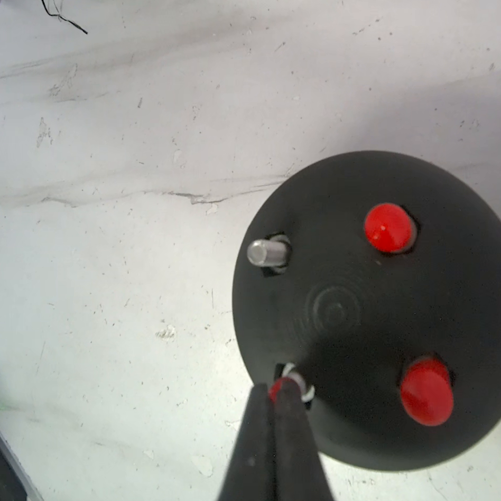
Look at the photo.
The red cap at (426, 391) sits 0.09 metres from the camera.
